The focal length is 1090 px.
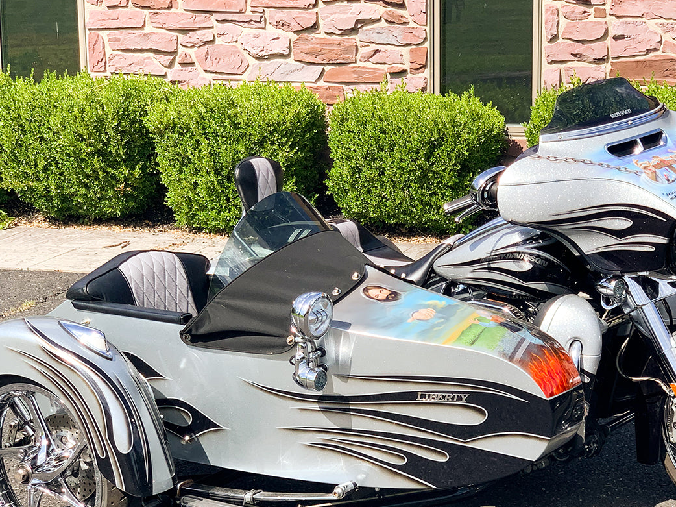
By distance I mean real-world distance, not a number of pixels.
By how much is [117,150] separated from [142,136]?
10.2 inches

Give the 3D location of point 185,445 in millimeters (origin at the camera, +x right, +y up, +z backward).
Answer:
(-549, -691, -3937)

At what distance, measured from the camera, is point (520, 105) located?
984 cm

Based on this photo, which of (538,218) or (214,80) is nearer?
(538,218)

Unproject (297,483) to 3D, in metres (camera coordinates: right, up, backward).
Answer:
(-0.16, -0.93, -4.40)

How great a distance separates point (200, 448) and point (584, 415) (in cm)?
136

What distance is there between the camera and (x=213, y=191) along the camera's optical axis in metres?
9.28

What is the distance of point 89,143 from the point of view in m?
9.55

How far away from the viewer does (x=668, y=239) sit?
380cm

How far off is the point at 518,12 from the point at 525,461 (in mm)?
6962

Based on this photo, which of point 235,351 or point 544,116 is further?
point 544,116

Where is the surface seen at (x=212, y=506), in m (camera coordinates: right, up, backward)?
(-0.43, -0.86, -3.70)

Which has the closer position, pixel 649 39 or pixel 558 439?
pixel 558 439

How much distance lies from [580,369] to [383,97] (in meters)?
5.58

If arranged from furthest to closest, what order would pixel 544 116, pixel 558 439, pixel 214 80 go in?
pixel 214 80
pixel 544 116
pixel 558 439

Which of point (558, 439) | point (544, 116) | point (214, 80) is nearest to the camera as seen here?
point (558, 439)

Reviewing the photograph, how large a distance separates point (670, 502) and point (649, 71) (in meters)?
5.76

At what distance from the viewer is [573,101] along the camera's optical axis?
4.15m

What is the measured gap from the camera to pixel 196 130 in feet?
30.3

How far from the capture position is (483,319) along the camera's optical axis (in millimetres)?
3676

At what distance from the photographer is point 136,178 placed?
9.58 metres

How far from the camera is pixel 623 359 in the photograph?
4154 mm

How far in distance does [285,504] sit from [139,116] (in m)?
6.48
